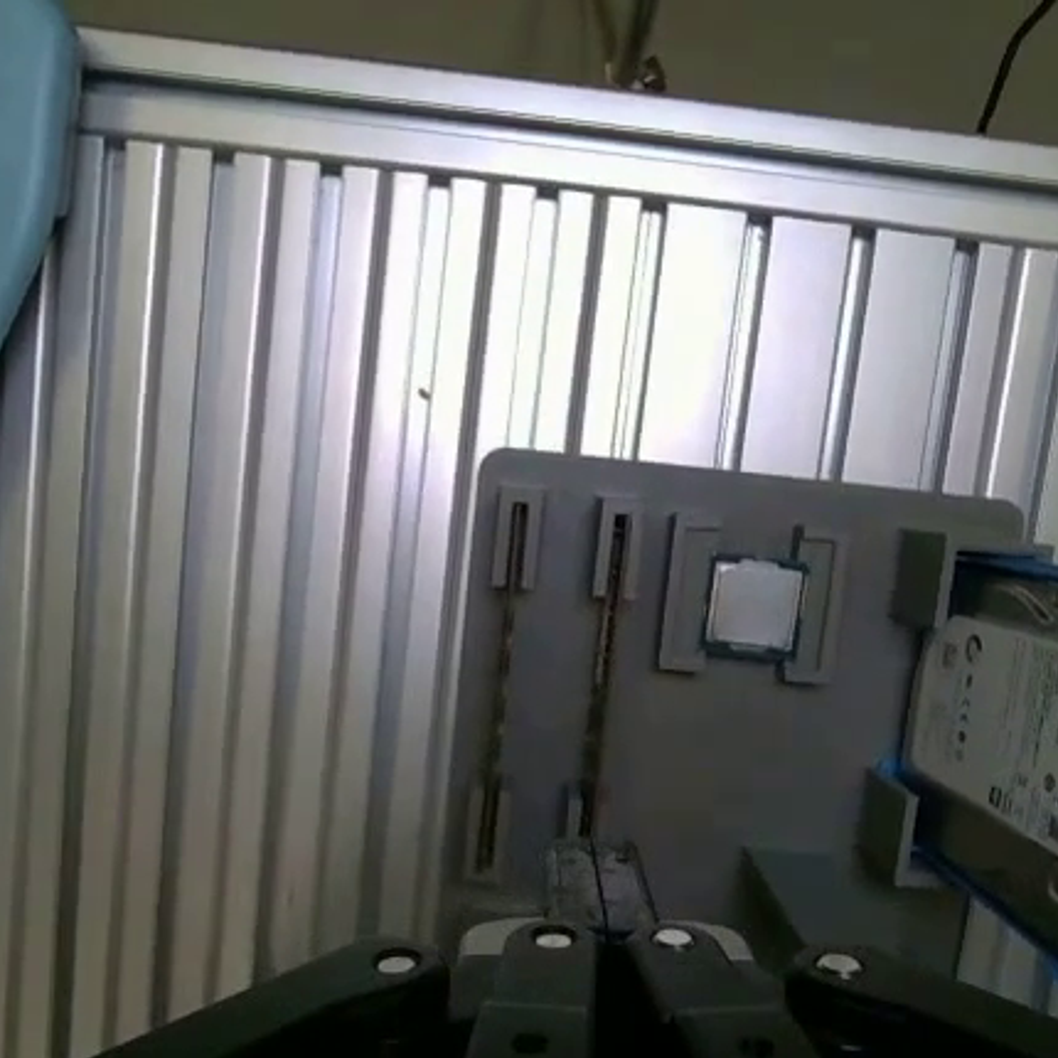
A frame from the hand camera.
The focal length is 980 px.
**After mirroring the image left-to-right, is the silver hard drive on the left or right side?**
left

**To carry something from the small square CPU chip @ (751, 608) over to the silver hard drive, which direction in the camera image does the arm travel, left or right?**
right

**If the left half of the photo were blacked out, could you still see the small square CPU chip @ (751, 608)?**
yes

